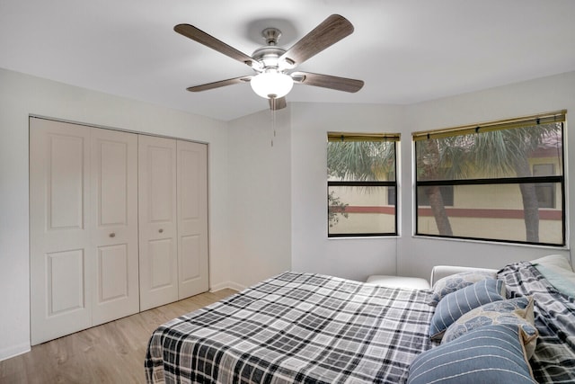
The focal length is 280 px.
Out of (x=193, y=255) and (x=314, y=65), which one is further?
(x=193, y=255)

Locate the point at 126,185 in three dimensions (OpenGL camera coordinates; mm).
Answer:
(-1766, 69, -3090)

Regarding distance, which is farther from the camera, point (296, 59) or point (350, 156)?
point (350, 156)

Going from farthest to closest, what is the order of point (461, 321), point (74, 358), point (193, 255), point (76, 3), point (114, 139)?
point (193, 255) > point (114, 139) > point (74, 358) > point (76, 3) > point (461, 321)

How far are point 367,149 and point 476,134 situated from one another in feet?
3.75

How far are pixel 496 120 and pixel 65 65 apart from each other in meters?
3.98

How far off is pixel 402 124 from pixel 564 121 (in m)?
1.43

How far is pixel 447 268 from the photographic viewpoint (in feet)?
8.66

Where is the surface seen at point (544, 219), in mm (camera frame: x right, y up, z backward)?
(2475, -268, -2713)

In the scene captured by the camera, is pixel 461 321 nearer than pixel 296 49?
Yes

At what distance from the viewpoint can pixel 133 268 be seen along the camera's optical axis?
314cm

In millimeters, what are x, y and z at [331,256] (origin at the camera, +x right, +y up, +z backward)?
(534, -777, -3387)

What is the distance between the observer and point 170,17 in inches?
66.4

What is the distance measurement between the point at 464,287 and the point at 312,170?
6.52ft

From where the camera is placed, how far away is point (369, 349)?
1.37 metres

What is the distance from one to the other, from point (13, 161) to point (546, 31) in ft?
13.6

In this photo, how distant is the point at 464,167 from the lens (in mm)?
3123

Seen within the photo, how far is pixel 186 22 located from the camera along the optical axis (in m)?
1.74

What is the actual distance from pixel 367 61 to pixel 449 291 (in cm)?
182

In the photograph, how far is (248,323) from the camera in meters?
1.61

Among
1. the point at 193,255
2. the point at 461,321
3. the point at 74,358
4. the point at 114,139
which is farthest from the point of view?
the point at 193,255

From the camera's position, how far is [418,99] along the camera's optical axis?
324 cm

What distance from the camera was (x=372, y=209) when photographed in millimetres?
3506
